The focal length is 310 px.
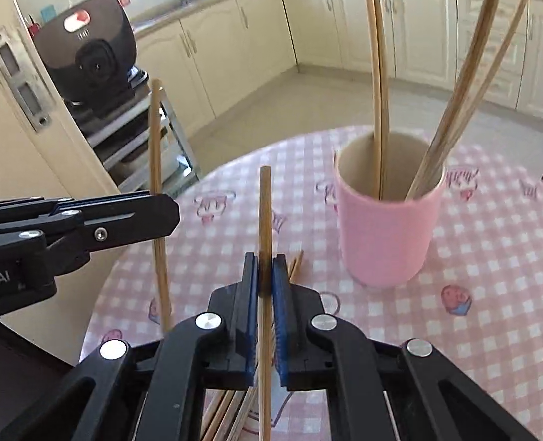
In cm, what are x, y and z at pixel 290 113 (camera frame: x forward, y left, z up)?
(179.6, -11.7, 64.9)

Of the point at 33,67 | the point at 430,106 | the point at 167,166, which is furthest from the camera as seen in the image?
the point at 430,106

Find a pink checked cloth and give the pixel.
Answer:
(512, 285)

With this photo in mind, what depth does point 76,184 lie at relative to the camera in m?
0.346

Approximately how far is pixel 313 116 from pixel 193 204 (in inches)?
59.33

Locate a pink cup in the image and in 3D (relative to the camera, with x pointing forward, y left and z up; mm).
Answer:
(385, 230), at (185, -72, -7)

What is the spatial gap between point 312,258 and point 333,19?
6.311 ft

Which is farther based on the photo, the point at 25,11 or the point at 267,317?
the point at 25,11

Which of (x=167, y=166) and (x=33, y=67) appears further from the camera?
(x=167, y=166)

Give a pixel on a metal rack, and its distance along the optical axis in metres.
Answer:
(124, 123), 0.771 metres

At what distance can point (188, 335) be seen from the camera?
7.3 centimetres

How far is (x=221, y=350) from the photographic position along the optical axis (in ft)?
0.244

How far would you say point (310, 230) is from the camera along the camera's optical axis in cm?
30.9

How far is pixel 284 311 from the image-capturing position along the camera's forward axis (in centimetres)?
8.7

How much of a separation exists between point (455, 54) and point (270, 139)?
1191 mm

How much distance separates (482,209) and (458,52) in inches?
61.96

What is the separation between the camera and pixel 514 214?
25.1 cm

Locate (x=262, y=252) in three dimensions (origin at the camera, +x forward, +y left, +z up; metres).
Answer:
(0.127, 0.004, -0.013)

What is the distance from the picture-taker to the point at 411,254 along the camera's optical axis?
20.2 centimetres

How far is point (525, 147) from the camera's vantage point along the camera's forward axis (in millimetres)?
1155
